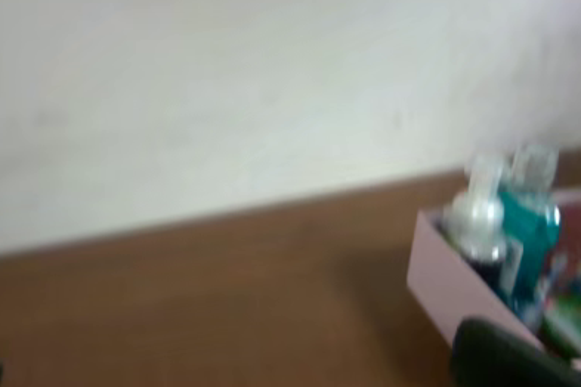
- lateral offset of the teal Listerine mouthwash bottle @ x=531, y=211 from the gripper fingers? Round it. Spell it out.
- Twenty-six centimetres right.
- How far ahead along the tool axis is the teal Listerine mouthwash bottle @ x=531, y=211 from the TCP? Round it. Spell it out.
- Twenty-eight centimetres.
